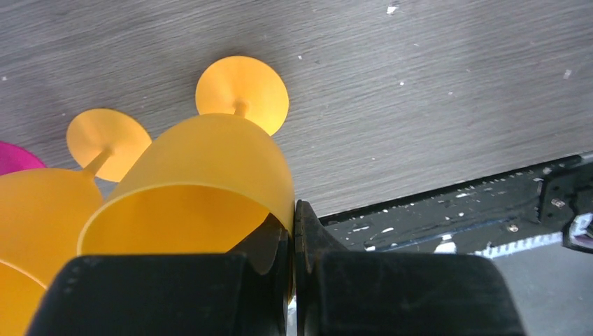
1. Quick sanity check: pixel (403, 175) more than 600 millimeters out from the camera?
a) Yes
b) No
b) No
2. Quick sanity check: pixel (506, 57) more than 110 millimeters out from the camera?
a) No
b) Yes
b) Yes
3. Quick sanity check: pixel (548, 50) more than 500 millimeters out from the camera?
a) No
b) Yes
a) No
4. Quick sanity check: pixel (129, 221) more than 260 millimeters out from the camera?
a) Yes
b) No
b) No
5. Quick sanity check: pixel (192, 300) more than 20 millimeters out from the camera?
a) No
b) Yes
b) Yes
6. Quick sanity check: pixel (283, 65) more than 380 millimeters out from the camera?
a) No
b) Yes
a) No
